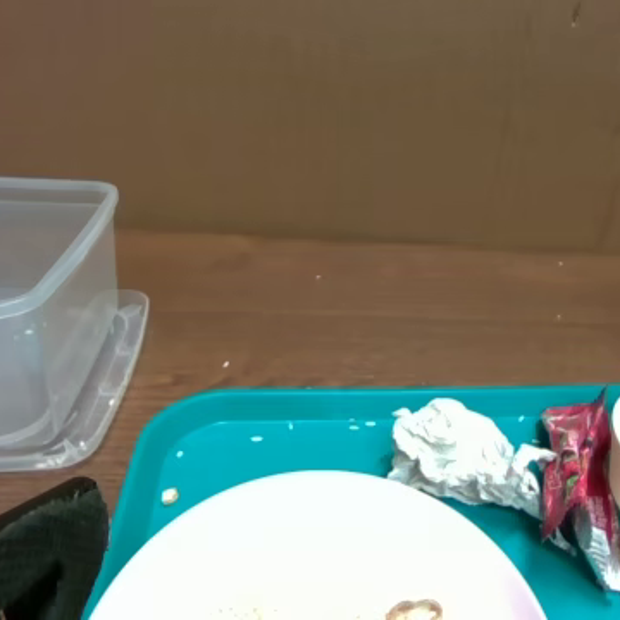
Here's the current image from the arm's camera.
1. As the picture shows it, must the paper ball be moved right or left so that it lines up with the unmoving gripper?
Left
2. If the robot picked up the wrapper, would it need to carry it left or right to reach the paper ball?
Left
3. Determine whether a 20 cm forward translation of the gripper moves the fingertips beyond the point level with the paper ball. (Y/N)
Y
